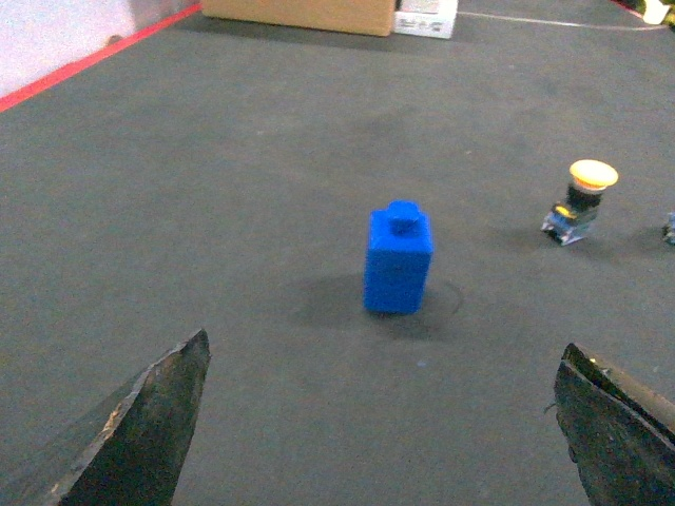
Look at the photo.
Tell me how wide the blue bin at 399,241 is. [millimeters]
Just about 47 mm.

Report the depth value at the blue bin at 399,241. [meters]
It's 0.314 m away.

